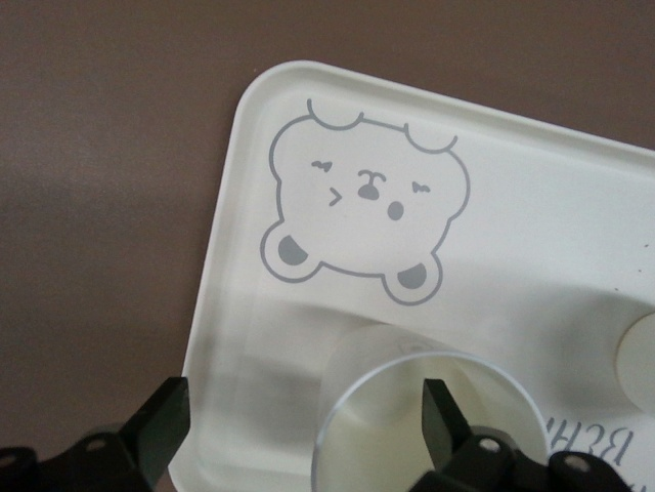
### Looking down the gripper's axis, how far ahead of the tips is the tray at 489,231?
49 millimeters

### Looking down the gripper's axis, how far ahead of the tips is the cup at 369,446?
23 millimeters

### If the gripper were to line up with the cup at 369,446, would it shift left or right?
right

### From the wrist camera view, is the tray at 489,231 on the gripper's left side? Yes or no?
no

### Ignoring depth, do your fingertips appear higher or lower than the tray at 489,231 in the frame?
lower

